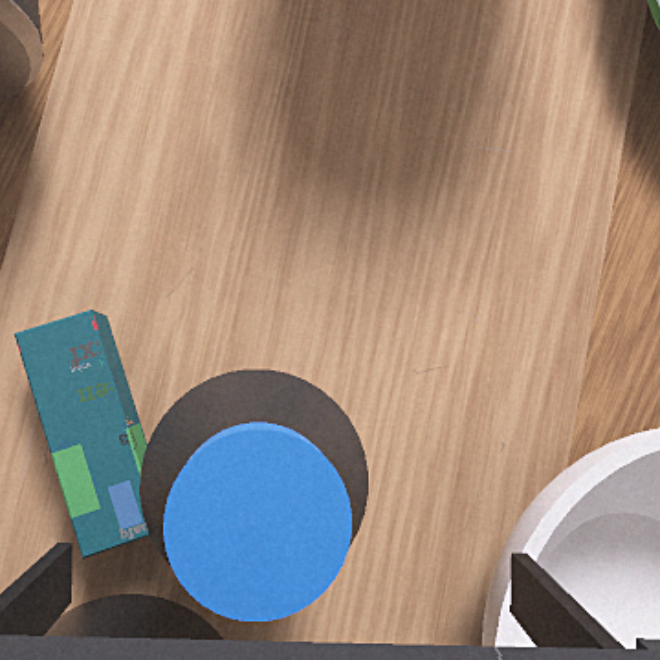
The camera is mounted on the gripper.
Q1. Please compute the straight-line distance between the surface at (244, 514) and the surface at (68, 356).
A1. 4.3 inches.

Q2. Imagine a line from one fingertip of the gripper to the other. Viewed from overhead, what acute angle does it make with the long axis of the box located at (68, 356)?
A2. 71°.

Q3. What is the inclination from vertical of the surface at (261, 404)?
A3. 28°.

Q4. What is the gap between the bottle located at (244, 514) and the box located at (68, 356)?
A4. 0.4 inches.

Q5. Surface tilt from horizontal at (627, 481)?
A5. 43°.

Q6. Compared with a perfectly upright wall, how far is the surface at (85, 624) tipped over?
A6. 3°.

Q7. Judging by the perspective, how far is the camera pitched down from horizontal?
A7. 81°.

